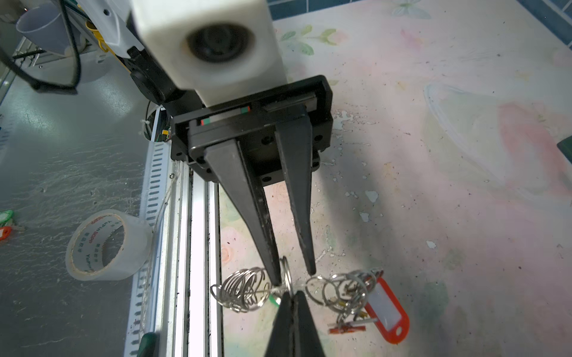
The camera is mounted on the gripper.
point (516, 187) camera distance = 304 millimetres
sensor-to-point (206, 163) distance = 119 millimetres
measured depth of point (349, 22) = 487 millimetres
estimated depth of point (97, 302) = 299 millimetres
